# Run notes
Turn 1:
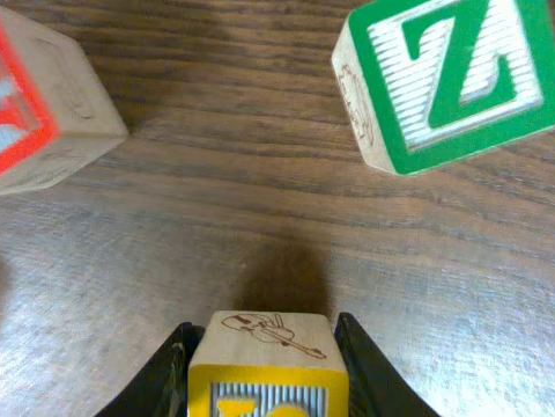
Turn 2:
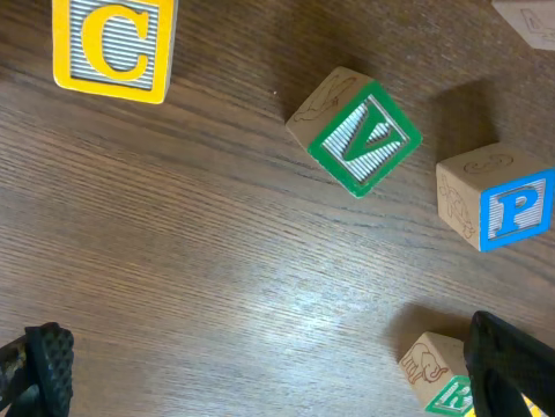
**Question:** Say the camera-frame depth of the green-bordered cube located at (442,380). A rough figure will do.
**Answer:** 21 centimetres.

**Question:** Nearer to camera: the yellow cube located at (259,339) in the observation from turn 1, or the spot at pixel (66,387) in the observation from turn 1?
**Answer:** Going with the yellow cube located at (259,339) in the observation from turn 1.

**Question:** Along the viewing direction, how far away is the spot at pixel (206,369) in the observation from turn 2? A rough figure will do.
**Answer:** That's 20 centimetres.

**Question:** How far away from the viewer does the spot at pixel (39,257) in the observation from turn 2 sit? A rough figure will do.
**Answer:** Depth: 15 centimetres.

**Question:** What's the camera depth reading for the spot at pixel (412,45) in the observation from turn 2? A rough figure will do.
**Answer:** It's about 14 centimetres away.

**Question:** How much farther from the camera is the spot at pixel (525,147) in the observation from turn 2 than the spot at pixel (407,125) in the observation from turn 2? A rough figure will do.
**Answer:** The gap is 5 centimetres.

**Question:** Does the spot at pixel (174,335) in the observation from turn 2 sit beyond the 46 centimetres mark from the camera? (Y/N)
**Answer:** N

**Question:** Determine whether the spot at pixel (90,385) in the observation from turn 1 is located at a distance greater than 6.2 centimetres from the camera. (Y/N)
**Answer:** Y

